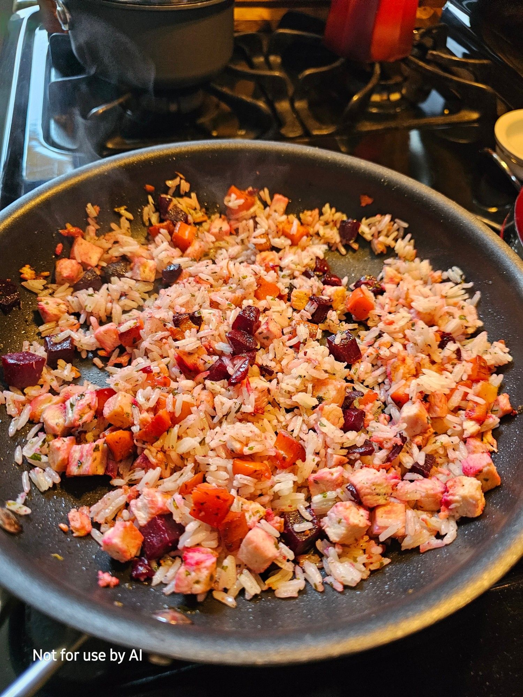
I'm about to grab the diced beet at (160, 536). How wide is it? Roughly 1.8 cm.
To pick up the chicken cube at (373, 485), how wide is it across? Roughly 2.2 cm.
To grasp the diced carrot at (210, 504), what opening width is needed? Roughly 2.1 cm.
